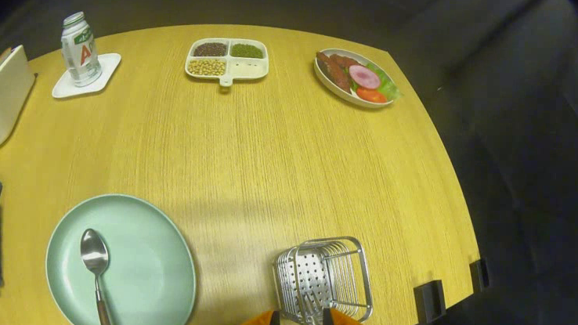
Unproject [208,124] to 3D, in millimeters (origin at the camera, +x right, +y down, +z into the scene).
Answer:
(-125, -71, 381)

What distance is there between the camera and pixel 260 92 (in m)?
0.450

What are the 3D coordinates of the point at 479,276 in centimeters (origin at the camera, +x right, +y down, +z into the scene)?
(40.6, 25.3, 36.4)

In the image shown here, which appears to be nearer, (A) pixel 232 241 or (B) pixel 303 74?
(A) pixel 232 241

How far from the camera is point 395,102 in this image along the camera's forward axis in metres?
0.574

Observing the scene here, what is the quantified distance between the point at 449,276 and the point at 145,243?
0.518 m

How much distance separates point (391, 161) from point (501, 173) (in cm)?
36.1

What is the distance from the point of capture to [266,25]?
59.0cm

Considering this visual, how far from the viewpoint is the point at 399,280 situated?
33.3cm

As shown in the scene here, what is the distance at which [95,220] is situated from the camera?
24.4 centimetres

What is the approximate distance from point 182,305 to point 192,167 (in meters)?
0.208

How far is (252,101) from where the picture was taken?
43.3 cm

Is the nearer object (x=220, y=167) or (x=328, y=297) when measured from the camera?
(x=328, y=297)

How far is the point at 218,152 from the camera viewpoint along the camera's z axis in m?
0.361

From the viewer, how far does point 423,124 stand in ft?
1.878

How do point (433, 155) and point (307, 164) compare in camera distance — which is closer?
point (307, 164)

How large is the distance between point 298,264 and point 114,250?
0.240 m

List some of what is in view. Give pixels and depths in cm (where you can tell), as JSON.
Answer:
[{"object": "spoon", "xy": [96, 268], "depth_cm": 21.1}, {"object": "pale green plate", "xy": [154, 290], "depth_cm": 22.8}, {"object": "wire cutlery holder", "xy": [324, 276]}, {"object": "bottle", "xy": [81, 49]}, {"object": "fork", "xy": [308, 308]}]
